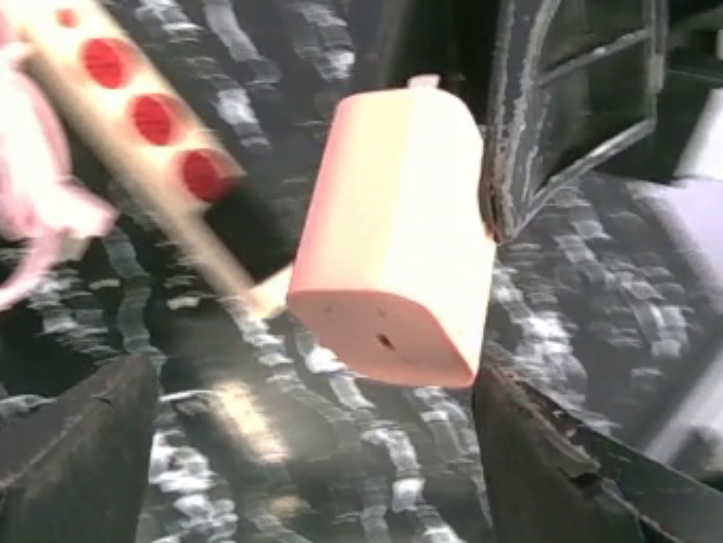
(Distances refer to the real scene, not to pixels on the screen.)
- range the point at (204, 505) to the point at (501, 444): 36.6 cm
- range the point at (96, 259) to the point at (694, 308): 56.4 cm
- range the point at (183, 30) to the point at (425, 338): 48.9 cm
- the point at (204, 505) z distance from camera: 46.2 cm
